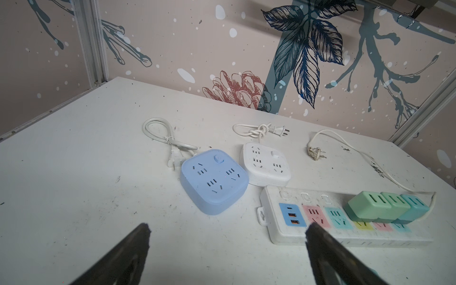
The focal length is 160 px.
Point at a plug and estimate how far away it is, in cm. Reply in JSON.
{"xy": [176, 157], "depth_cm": 29.2}
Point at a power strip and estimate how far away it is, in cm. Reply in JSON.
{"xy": [293, 207], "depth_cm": 25.1}
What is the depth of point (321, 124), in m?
0.675
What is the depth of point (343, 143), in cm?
55.7
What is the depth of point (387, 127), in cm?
69.5
